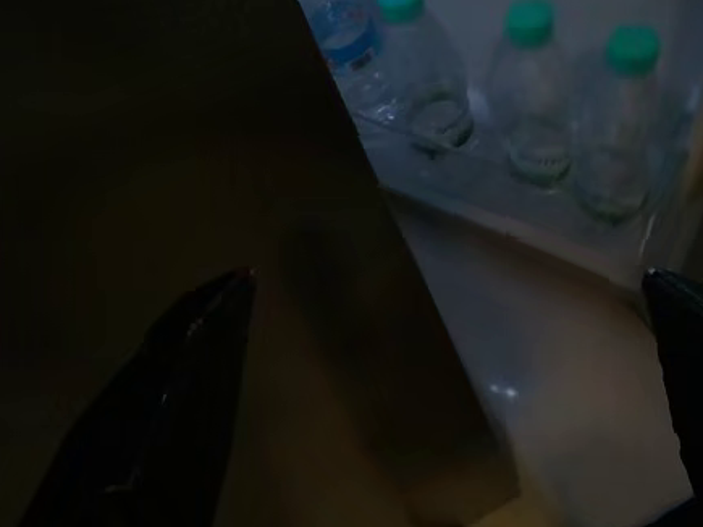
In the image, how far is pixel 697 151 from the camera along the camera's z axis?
368mm

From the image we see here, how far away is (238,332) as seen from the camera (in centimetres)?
10.7

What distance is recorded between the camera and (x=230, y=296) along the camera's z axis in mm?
105

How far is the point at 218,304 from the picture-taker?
0.101 meters

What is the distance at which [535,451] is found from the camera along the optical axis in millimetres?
634

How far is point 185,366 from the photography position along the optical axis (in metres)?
0.086

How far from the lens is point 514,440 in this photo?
64.1 centimetres
